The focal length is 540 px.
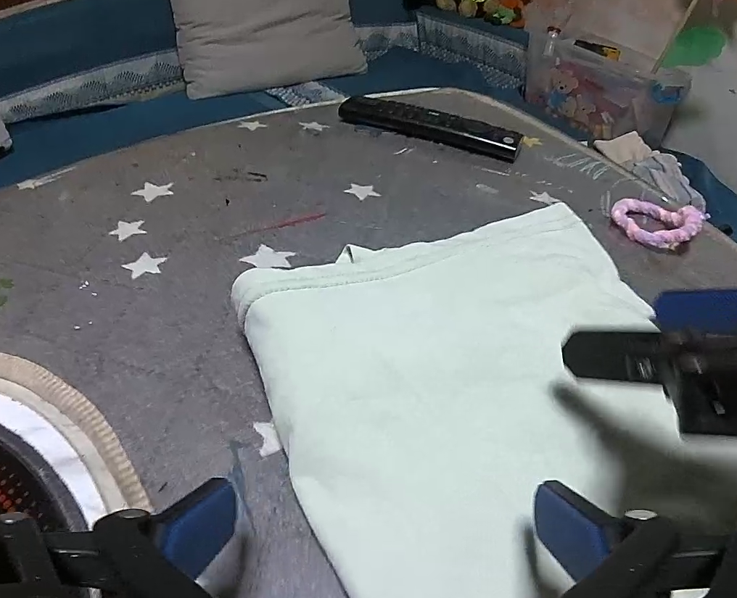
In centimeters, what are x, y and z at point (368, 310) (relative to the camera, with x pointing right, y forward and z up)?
(0.0, 22.6, -0.5)

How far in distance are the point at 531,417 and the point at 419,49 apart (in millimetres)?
1995

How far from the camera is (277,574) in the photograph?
6.49 inches

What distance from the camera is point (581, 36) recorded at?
4.992ft

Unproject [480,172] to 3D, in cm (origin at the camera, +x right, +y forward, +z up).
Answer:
(8.7, 41.4, 10.1)

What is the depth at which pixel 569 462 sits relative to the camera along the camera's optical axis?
181 millimetres

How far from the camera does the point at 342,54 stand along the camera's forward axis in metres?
1.654

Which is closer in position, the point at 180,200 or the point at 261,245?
the point at 261,245

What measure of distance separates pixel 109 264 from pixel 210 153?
0.156m

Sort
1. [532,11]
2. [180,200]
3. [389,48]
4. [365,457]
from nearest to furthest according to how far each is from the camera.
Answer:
[365,457]
[180,200]
[532,11]
[389,48]

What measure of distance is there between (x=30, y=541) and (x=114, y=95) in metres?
1.731

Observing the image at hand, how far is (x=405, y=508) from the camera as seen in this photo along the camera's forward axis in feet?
0.558

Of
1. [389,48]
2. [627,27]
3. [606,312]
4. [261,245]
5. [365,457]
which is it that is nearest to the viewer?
[365,457]

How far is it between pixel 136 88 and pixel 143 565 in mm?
1752

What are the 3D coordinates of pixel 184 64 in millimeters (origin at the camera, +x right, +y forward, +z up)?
(-570, 1505, 741)

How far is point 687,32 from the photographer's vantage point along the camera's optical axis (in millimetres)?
1087

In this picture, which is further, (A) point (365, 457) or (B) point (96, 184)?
(B) point (96, 184)

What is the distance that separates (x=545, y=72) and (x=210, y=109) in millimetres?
954

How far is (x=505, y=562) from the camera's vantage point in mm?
154

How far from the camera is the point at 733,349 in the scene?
0.109 meters

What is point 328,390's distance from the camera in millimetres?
200

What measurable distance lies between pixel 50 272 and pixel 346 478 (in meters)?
0.228
